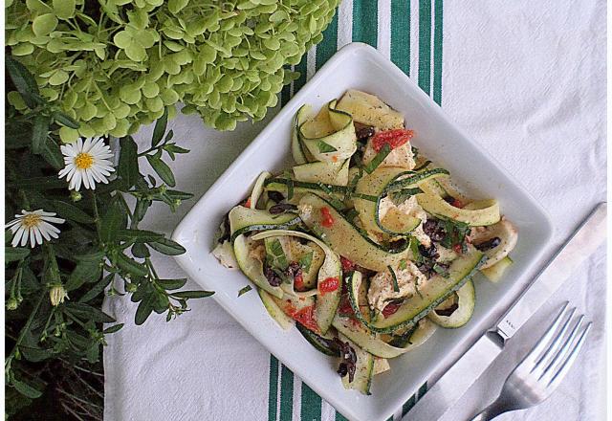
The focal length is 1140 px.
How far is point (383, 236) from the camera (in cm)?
82.5
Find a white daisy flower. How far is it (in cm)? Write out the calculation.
Pixel: (33, 227)
Edges: (11, 232), (64, 220)
Apparent size = √((64 - 11)² + (232 - 220)²) = 54 px
True size ≈ 3.4 cm
Distance = focal length · true size / apparent size = 1140 · 3.4 / 54 = 71.8 cm
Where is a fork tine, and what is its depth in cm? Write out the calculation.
Pixel: (548, 337)
Edges: (530, 371), (568, 302)
Apparent size = √((568 - 530)² + (371 - 302)²) = 79 px
True size ≈ 6.1 cm
Distance = focal length · true size / apparent size = 1140 · 6.1 / 79 = 88.0 cm
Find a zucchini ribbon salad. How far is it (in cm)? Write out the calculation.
Pixel: (364, 239)
Edges: (264, 173), (465, 322)
Apparent size = √((465 - 264)² + (322 - 173)²) = 250 px
True size ≈ 18.0 cm
Distance = focal length · true size / apparent size = 1140 · 18.0 / 250 = 82.1 cm
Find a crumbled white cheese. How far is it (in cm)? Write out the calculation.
Pixel: (386, 285)
Edges: (367, 299), (421, 273)
Apparent size = √((421 - 367)² + (299 - 273)²) = 60 px
True size ≈ 4.3 cm
Distance = focal length · true size / apparent size = 1140 · 4.3 / 60 = 81.7 cm
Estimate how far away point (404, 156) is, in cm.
81.9
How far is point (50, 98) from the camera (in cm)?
66.5
